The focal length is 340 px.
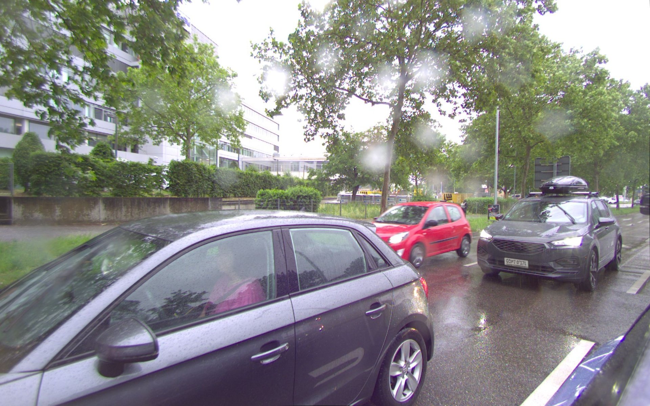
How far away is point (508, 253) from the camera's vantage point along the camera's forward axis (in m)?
6.02

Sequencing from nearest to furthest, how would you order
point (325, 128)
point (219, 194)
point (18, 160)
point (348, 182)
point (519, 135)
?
point (325, 128)
point (18, 160)
point (219, 194)
point (519, 135)
point (348, 182)

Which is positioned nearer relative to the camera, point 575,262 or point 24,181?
point 575,262

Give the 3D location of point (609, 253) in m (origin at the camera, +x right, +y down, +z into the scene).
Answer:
(5.53, 0.99, 6.43)

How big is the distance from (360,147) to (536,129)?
14.8 m

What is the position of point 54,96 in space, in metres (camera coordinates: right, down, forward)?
(-5.86, -2.17, 7.40)

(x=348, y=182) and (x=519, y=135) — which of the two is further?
(x=348, y=182)

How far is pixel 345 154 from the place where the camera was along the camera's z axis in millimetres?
33463

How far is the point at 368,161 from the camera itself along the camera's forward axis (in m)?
32.7

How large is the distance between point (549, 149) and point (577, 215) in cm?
2313

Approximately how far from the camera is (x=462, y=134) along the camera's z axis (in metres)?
24.4

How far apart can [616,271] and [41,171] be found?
62.4 feet

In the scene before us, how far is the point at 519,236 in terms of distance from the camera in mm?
5948

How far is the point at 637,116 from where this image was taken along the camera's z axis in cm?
3458

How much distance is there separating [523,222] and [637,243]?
8752 mm

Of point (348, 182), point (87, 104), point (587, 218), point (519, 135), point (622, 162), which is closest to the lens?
point (587, 218)

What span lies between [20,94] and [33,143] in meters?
9.97

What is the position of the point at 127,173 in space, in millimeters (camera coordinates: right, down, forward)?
(-9044, -1175, 15745)

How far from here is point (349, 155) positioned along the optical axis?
3525cm

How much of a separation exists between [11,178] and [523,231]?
57.1 ft

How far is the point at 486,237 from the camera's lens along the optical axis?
6521mm

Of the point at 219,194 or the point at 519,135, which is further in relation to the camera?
the point at 519,135

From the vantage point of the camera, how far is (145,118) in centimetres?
2951
